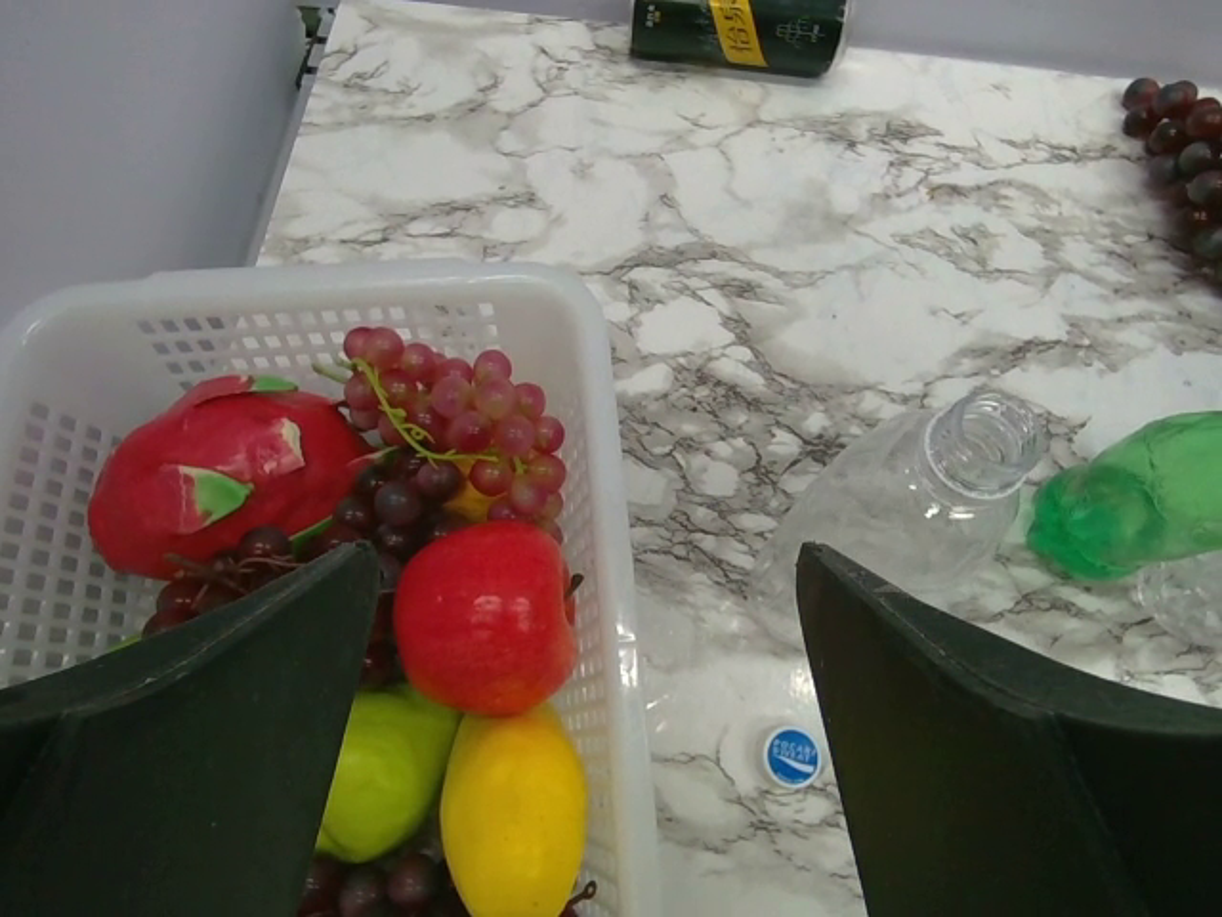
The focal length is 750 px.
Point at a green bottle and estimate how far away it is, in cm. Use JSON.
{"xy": [1135, 507], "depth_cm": 32.9}
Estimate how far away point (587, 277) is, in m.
0.46
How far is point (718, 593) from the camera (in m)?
0.40
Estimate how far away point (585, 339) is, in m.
0.33
